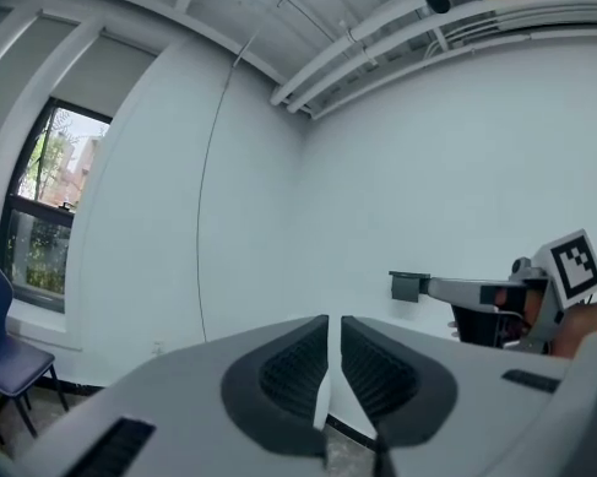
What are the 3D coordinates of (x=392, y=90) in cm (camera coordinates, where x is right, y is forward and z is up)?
(69.6, 107.0, 117.2)

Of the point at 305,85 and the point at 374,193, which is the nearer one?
the point at 374,193

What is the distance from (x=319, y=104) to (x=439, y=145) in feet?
4.726

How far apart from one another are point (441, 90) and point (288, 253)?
5.607ft

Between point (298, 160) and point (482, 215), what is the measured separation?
160.5 cm

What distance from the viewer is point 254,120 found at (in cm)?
146.9

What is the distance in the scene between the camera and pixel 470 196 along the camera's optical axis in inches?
24.59

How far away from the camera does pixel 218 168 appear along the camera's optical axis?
130.8 centimetres

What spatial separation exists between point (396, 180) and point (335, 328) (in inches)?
38.95

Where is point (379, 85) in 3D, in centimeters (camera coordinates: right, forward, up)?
(59.1, 109.2, 121.6)

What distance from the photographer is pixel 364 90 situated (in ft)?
3.892

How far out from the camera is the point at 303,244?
149.2 cm

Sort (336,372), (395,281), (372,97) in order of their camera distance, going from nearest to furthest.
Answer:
1. (395,281)
2. (336,372)
3. (372,97)

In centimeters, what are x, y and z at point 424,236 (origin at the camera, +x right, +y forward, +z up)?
(61.9, 78.0, 0.7)

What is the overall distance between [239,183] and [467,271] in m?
1.550

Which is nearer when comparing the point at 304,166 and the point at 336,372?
the point at 336,372

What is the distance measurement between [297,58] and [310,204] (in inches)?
56.36

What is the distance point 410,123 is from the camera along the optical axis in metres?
0.927

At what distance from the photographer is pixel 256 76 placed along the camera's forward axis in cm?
145.3

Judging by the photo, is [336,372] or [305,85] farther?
[305,85]

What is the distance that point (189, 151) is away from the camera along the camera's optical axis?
1.170 m

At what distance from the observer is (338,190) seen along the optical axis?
1.309 m

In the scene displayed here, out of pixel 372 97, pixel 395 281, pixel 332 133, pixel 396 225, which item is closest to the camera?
pixel 395 281
